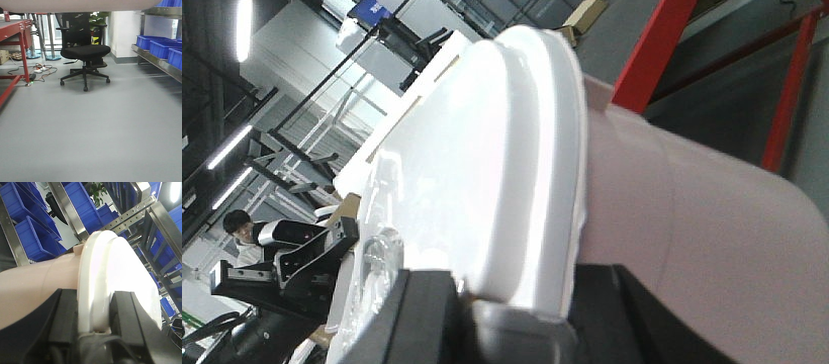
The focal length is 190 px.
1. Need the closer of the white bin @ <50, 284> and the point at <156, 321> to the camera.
The white bin @ <50, 284>
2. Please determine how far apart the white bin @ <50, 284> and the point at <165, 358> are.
About 102 millimeters
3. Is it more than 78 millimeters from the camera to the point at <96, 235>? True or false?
True
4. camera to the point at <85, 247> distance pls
About 118 millimeters
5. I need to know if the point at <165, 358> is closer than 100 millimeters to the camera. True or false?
True
